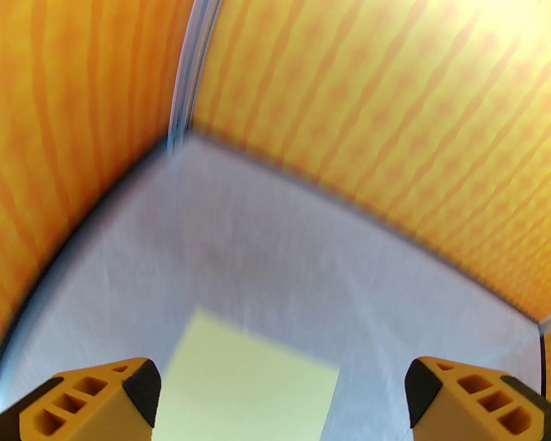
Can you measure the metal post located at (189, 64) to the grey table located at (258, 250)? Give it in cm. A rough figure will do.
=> It comes to 31 cm.
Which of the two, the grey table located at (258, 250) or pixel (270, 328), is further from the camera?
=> My answer is the grey table located at (258, 250).
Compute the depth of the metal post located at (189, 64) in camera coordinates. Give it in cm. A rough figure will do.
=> The metal post located at (189, 64) sits about 38 cm away.
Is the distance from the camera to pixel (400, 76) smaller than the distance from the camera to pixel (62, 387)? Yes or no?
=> No.
